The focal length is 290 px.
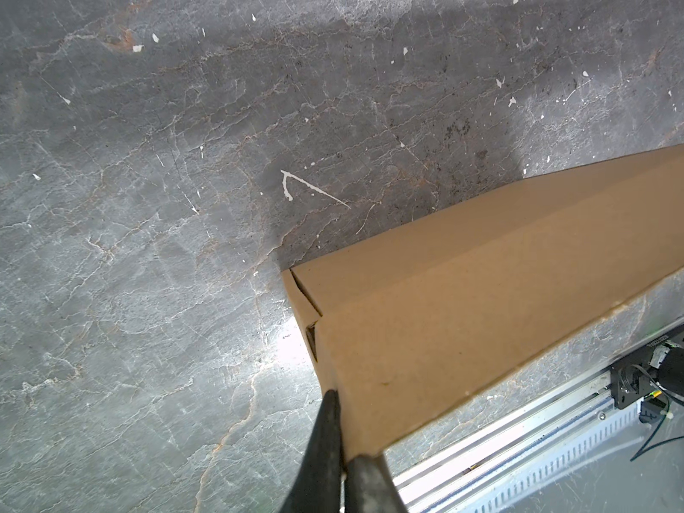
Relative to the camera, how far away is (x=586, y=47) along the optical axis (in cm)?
31.8

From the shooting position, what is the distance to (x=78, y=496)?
0.25 meters

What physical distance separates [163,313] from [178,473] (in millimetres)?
141

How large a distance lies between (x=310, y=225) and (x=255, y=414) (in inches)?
6.84

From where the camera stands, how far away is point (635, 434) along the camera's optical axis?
0.47 metres

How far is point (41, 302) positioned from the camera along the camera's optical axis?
21.4cm

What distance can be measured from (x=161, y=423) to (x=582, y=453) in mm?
565

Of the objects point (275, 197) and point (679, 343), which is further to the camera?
point (679, 343)

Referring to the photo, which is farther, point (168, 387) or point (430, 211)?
point (430, 211)

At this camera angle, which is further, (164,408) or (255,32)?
(164,408)

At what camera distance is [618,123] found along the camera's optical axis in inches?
13.87

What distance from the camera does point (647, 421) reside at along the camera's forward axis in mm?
479

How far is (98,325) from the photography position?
0.744 ft

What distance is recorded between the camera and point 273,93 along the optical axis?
0.761 feet

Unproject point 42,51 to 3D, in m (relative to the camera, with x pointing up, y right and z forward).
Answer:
(0.128, -0.200, 0.188)

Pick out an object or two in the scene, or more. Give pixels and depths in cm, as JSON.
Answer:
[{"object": "black plate", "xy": [662, 343], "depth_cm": 44.1}]

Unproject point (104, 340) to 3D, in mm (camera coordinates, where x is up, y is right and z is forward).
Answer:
(-61, -186, 230)

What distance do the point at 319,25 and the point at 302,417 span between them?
1.102 feet
